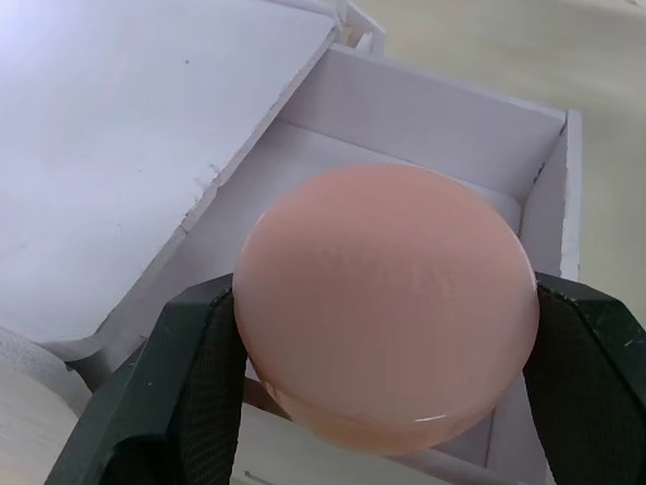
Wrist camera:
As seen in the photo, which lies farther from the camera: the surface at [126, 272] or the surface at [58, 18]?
the surface at [58, 18]
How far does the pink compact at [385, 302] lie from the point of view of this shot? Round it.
3 inches
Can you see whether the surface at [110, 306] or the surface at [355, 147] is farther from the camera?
the surface at [355, 147]
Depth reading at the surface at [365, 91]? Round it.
8 inches
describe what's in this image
Two black gripper fingers hold a smooth, glossy pinkish round object above a white open compartment, with a white panel at the left and a pale beige surface behind.
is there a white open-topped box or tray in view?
Yes
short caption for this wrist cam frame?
Gripper holding a rounded pink object
